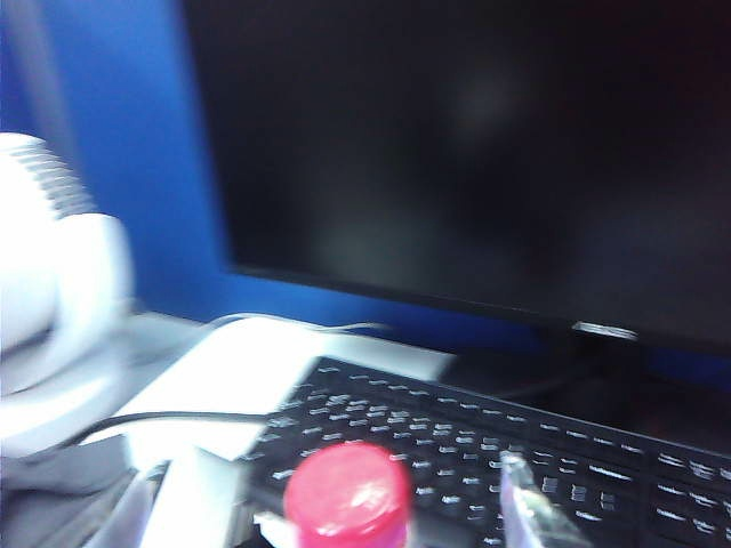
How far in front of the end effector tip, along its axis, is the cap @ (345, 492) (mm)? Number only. 29
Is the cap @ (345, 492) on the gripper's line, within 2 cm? no
